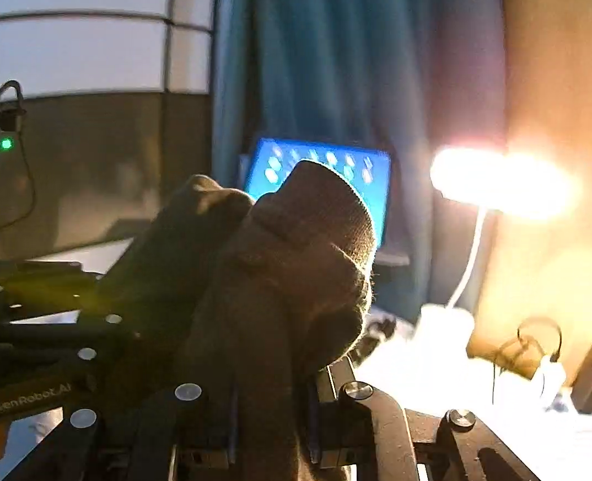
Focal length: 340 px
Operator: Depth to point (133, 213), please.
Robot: About 20.9 inches.
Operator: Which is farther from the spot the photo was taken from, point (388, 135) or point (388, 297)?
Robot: Point (388, 297).
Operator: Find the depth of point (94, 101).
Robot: About 17.1 inches.
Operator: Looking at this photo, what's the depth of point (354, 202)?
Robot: About 3.9 inches.
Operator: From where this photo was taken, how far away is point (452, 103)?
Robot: About 15.5 inches.
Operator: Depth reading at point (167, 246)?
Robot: About 5.4 inches.
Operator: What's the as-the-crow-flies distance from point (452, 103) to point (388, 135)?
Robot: About 5.2 inches.
